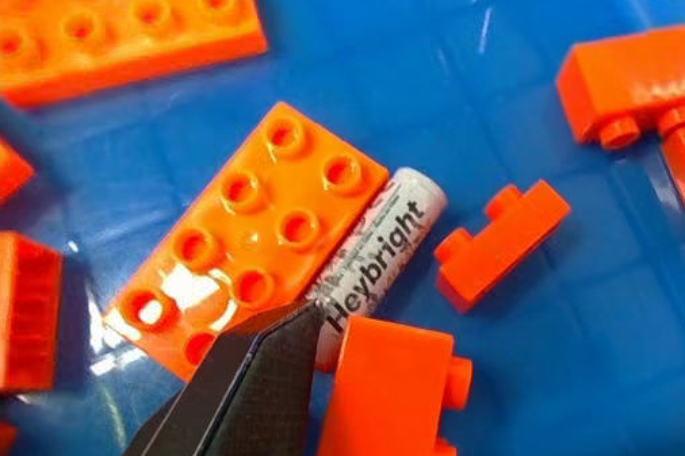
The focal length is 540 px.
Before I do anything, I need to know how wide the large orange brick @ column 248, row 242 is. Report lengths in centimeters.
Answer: about 2.8 centimeters
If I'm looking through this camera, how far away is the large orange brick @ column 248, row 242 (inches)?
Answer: about 4.2 inches
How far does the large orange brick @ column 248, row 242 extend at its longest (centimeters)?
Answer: about 5.7 centimeters
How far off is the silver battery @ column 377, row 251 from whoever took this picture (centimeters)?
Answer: about 10.7 centimeters
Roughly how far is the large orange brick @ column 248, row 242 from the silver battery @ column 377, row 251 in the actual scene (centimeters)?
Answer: about 2.6 centimeters
